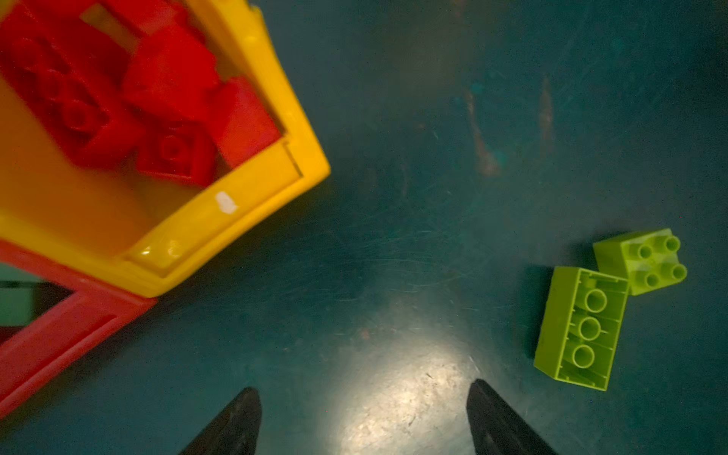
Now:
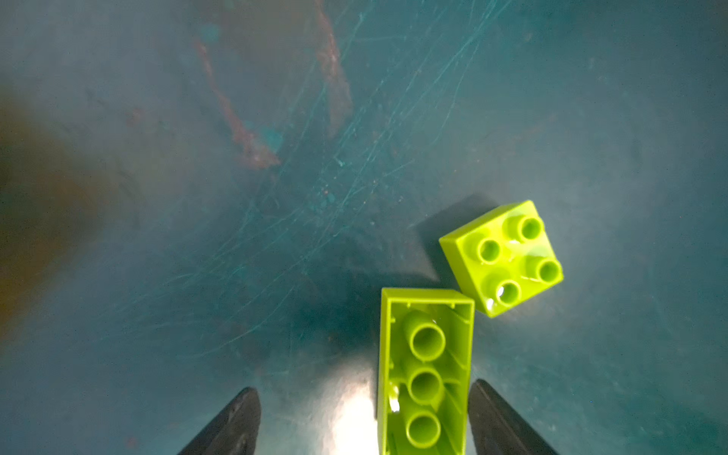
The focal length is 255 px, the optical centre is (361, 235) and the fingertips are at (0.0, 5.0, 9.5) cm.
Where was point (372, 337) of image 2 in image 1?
[538, 298]
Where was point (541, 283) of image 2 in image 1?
[673, 278]
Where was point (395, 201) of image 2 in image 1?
[568, 213]
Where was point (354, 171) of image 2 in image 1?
[547, 188]
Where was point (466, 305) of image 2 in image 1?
[625, 282]
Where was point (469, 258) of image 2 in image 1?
[629, 255]
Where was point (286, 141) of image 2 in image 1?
[509, 162]
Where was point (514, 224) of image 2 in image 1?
[661, 240]
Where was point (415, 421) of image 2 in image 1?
[578, 350]
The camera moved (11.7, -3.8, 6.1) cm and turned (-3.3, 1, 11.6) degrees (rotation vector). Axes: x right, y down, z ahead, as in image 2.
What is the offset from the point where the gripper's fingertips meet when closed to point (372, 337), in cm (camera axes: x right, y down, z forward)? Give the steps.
In image 1: (538, 298)
Lens distortion: small
Without the rotation = (538, 298) rotated by (3.3, -1, -11.6) degrees = (537, 247)
Disparity in x = 537 - 372 = 165 px
Pixels from centre = 537 - 361 = 176 px
Depth = (focal length * move right - pixels from centre * move ahead) / disparity = (255 * 11.7 - 176 * 6.1) / 165 = (2983.5 - 1073.6) / 165 = 1909.9 / 165 = 11.6 cm
Right of the camera ≈ 0.5 cm
Down from the camera ≈ 4.3 cm
Offset = (right, down, depth) - fingertips = (0.5, 4.3, 11.6) - (0.0, 5.0, 9.5) = (0.5, -0.7, 2.1) cm
Would the fingertips close on that exact spot? no
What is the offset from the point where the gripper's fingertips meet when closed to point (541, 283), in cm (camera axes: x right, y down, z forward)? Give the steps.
In image 1: (673, 278)
Lens distortion: small
Without the rotation = (673, 278) rotated by (3.3, -1, -11.6) degrees = (663, 201)
Disparity in x = 663 - 541 = 122 px
Pixels from centre = 663 - 361 = 302 px
Depth = (focal length * move right - pixels from centre * move ahead) / disparity = (255 * 11.7 - 302 * 6.1) / 122 = (2983.5 - 1842.2) / 122 = 1141.3 / 122 = 9.4 cm
Right of the camera ≈ 6.6 cm
Down from the camera ≈ 1.6 cm
Offset = (right, down, depth) - fingertips = (6.6, 1.6, 9.4) - (0.0, 5.0, 9.5) = (6.6, -3.4, -0.1) cm
Would the fingertips close on that exact spot? no
